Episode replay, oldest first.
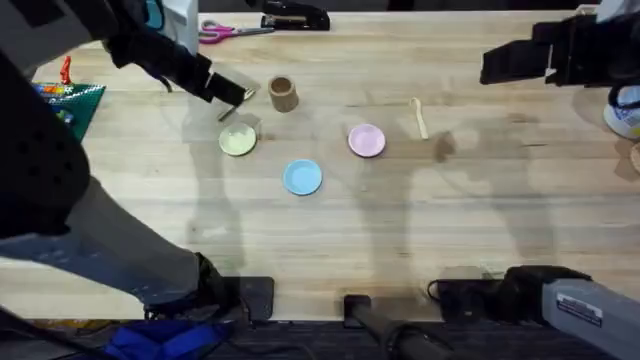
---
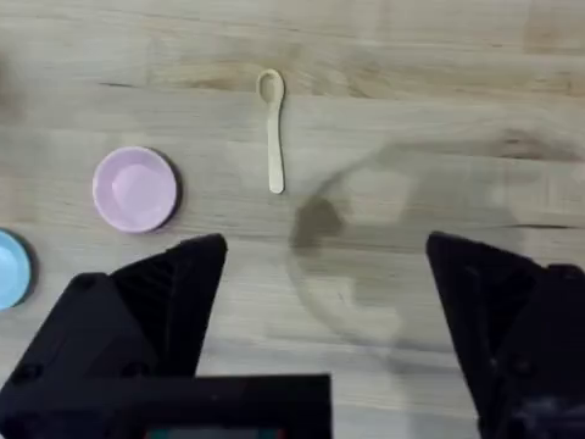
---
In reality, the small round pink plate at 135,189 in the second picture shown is 83 mm wide.
